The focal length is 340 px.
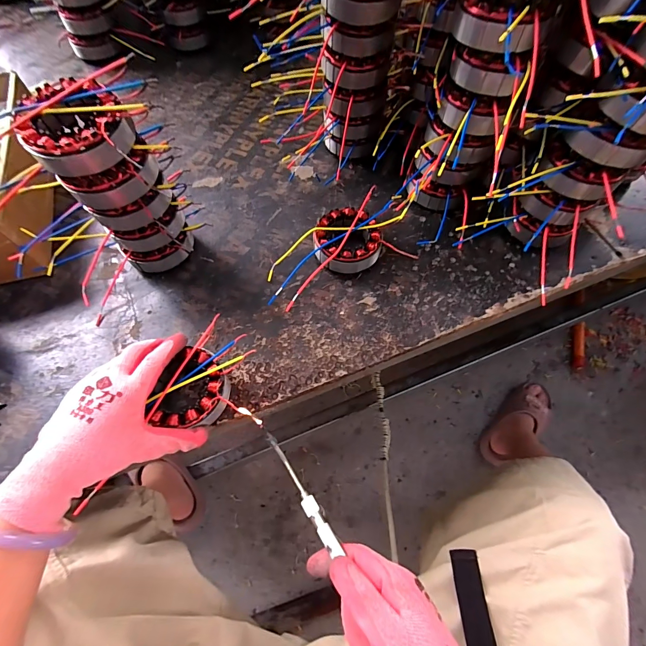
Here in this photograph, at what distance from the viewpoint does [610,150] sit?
13.22 inches

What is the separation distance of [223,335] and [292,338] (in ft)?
0.272

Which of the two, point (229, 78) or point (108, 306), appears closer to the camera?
point (108, 306)

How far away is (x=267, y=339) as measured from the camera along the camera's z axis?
1.310 feet

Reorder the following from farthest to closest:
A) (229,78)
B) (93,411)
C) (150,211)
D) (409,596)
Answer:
(229,78) → (150,211) → (93,411) → (409,596)

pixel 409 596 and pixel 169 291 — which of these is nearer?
pixel 409 596

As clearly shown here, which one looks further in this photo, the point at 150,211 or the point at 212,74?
the point at 212,74

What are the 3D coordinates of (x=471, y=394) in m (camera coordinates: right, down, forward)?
(0.402, 0.193, 0.907)

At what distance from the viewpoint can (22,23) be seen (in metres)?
0.692

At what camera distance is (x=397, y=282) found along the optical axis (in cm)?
43.4

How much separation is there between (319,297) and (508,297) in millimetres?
238

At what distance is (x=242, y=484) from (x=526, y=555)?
62.6 cm

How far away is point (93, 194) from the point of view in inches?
12.48

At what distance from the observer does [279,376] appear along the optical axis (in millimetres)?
379

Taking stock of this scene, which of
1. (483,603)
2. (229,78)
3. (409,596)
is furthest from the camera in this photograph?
(229,78)

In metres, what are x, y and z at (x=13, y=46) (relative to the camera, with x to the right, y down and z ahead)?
(-0.602, -0.538, 0.653)

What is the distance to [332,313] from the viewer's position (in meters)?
0.414

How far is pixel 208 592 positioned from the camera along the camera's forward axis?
39.2 centimetres

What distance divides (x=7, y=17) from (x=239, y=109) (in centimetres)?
57.8

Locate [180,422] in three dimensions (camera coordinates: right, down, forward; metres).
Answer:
(-0.139, 0.097, 0.327)

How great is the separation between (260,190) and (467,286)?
12.94 inches

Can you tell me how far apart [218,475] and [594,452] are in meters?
0.940

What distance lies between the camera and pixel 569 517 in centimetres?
43.7
